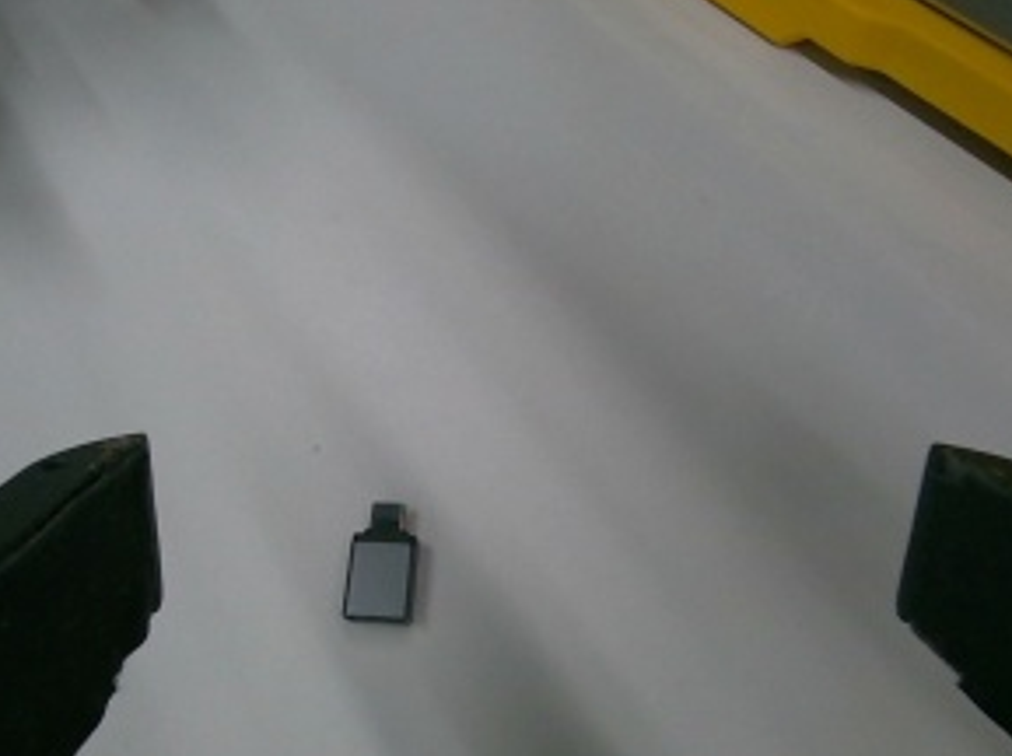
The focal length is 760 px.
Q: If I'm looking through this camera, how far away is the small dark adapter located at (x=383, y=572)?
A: Estimated at 0.16 meters.
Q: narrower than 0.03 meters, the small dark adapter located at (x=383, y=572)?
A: Yep
